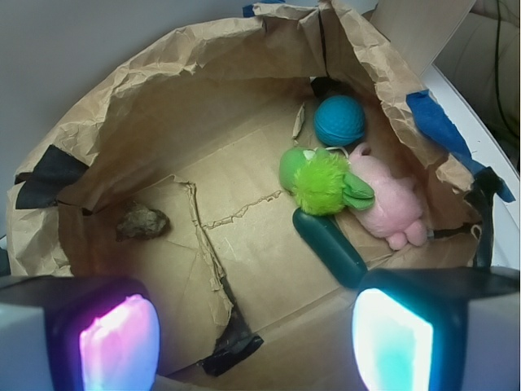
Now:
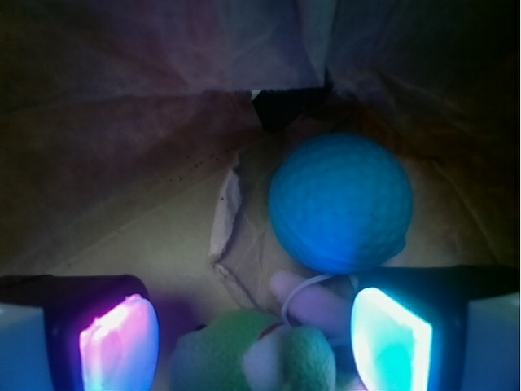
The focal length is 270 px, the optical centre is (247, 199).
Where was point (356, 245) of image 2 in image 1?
[342, 130]
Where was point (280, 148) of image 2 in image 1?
[321, 103]
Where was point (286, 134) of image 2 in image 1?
[324, 97]
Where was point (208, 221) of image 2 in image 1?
[289, 130]
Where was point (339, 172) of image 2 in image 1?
[338, 106]
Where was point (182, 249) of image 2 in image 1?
[278, 140]
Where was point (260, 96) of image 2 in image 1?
[314, 80]
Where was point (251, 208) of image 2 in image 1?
[307, 125]
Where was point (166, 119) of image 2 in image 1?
[274, 88]
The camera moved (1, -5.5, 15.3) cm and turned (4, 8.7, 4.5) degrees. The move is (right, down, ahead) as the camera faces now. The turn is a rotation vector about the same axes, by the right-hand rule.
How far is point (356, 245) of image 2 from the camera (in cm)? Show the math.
In image 1: (342, 130)
Lens distortion: small
With the camera's turn undone = (342, 130) rotated by (-4, -8.7, -4.5) degrees = (292, 147)
Parallax in y = 147 - 245 = -98 px
Pixels from centre = 147 - 199 = -52 px
Depth = (focal length * move down - pixels from centre * move ahead) / parallax = (270 * (-5.5) - (-52) * 15.3) / (-98) = (-1485 - (-795.6)) / (-98) = -689.4 / (-98) = 7.0 cm
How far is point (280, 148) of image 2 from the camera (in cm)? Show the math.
In image 1: (321, 103)
Lens distortion: small
With the camera's turn undone = (321, 103) rotated by (-4, -8.7, -4.5) degrees = (271, 122)
Parallax in y = 122 - 148 = -26 px
Pixels from centre = 122 - 199 = -77 px
Depth = (focal length * move down - pixels from centre * move ahead) / parallax = (270 * (-5.5) - (-77) * 15.3) / (-26) = (-1485 - (-1178.1)) / (-26) = -306.9 / (-26) = 11.8 cm
